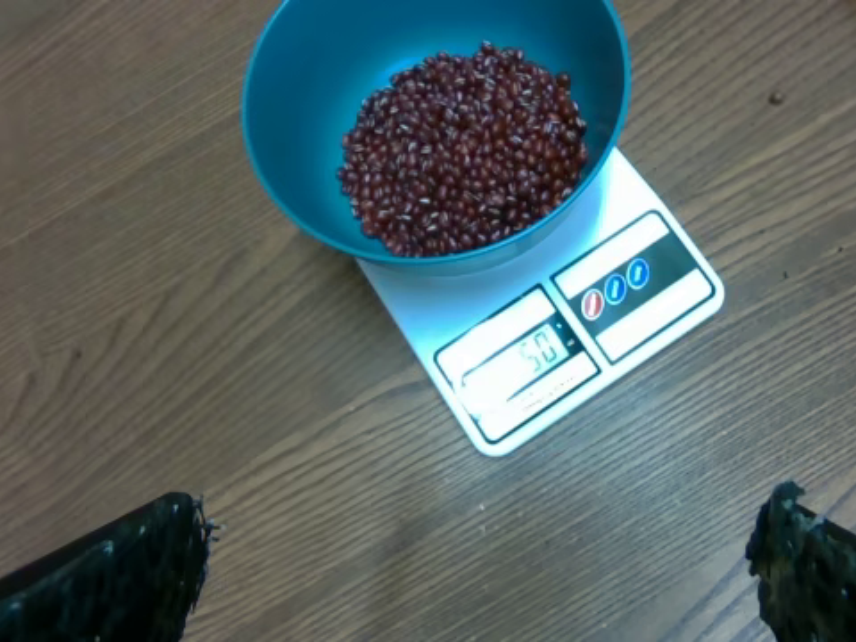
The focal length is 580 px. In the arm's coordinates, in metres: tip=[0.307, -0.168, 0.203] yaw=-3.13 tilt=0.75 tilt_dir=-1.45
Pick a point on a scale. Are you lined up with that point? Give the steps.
Scale: pixel (526, 330)
Spot straight below the gripper: (525, 507)
Gap right in the image ≈ 0.002 m
Gap up in the image ≈ 0.087 m
Image right, in the arm's axes = (cos(yaw), sin(yaw)) = (cos(-3.13), sin(-3.13)) = (-1.000, -0.012)
Image up, in the arm's axes = (-sin(yaw), cos(yaw)) = (0.012, -1.000)
Move = gap right × image right + gap up × image up = 0.002 × (-1.000, -0.012) + 0.087 × (0.012, -1.000) = (-0.001, -0.087) m
Target = tip + move = (0.307, -0.168) + (-0.001, -0.087) = (0.306, -0.255) m
Length of the move = √((-0.001)² + (-0.087)²) = 0.087 m
Lined up (within 0.02 m)? 0.087 ≥ 0.02, so no
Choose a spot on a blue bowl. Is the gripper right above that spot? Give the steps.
Blue bowl: pixel (336, 45)
Spot straight below the gripper: (525, 507)
Gap right in the image ≈ -0.091 m
Gap up in the image ≈ 0.223 m
Image right, in the arm's axes = (cos(yaw), sin(yaw)) = (cos(-3.13), sin(-3.13)) = (-1.000, -0.012)
Image up, in the arm's axes = (-sin(yaw), cos(yaw)) = (0.012, -1.000)
Move = gap right × image right + gap up × image up = -0.091 × (-1.000, -0.012) + 0.223 × (0.012, -1.000) = (0.094, -0.222) m
Target = tip + move = (0.307, -0.168) + (0.094, -0.222) = (0.401, -0.390) m
Length of the move = √(0.094² + (-0.222)²) = 0.241 m
Lined up (within 0.02 m)? 0.241 ≥ 0.02, so no
